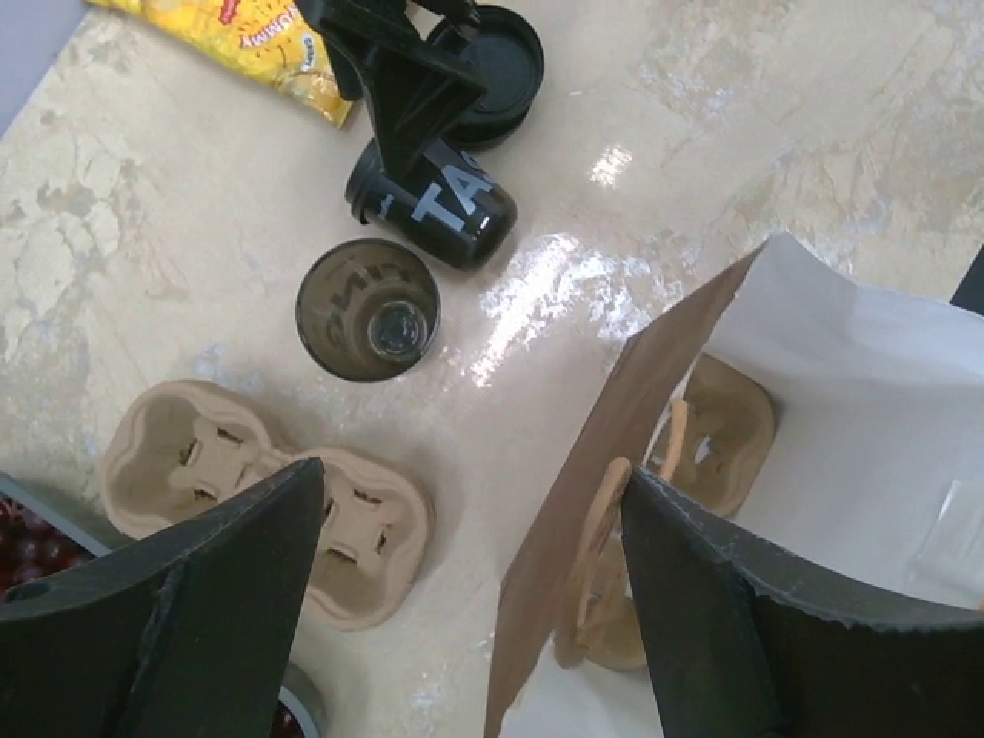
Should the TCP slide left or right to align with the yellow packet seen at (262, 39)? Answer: left
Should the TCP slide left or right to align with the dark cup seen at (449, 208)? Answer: left
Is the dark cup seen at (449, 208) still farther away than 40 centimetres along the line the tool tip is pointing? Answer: no
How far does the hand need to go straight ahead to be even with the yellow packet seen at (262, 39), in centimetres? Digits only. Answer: 41.1
